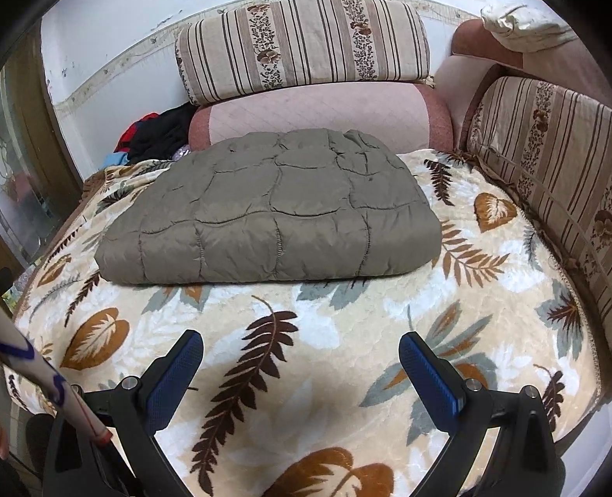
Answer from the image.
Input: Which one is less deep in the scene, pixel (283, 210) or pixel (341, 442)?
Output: Out of pixel (283, 210) and pixel (341, 442), closest to the camera is pixel (341, 442).
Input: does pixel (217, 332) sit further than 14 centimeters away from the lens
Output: Yes.
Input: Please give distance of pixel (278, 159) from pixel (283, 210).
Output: The actual distance between pixel (278, 159) and pixel (283, 210) is close to 12.2 centimeters.
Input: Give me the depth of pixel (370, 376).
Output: By my estimate, pixel (370, 376) is 21.2 centimeters from the camera.
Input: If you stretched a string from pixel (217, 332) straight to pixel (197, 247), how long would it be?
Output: The 3D distance between pixel (217, 332) and pixel (197, 247) comes to 10.7 centimeters.
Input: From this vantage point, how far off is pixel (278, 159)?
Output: The camera sees pixel (278, 159) at a depth of 34.8 centimeters.
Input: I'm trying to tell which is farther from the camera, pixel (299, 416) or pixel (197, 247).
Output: Comparing how far pixel (299, 416) and pixel (197, 247) are from the camera, the farther is pixel (197, 247).
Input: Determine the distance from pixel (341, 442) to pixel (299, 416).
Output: The direct distance between pixel (341, 442) and pixel (299, 416) works out to 4.9 centimeters.
